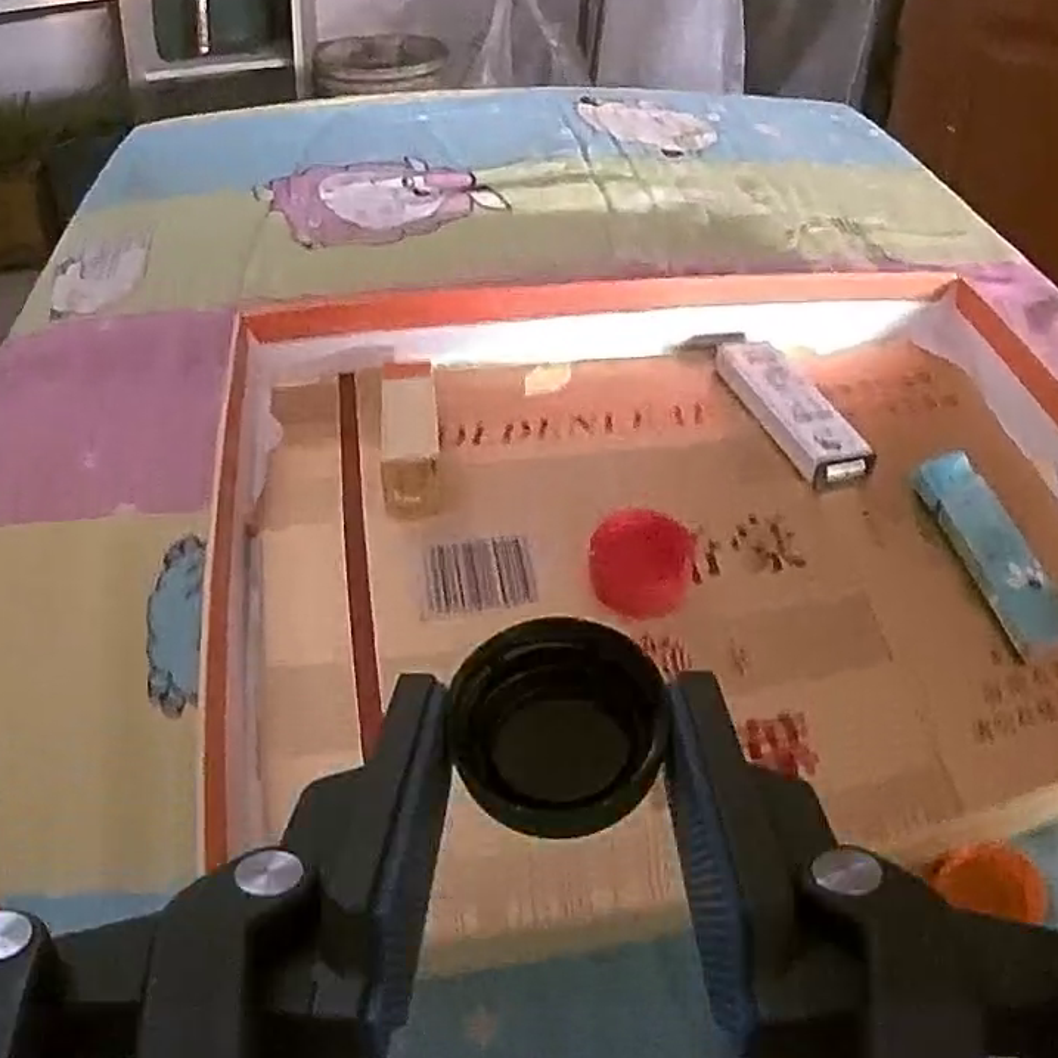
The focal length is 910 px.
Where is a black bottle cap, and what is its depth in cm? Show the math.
Location: (561, 740)
Edges: (557, 617), (557, 840)
Span in the image = 840 - 617 = 223 px
Actual span ≈ 3.1 cm
Distance = focal length * actual span / span in the image = 910 * 3.1 / 223 = 12.7 cm
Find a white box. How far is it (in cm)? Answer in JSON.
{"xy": [788, 415], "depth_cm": 30.9}
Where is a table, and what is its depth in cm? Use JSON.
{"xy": [87, 455], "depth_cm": 29.4}
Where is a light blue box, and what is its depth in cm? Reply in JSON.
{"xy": [989, 552], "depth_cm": 26.8}
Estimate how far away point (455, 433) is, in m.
0.313
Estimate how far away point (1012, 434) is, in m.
0.328
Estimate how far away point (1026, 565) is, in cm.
26.3
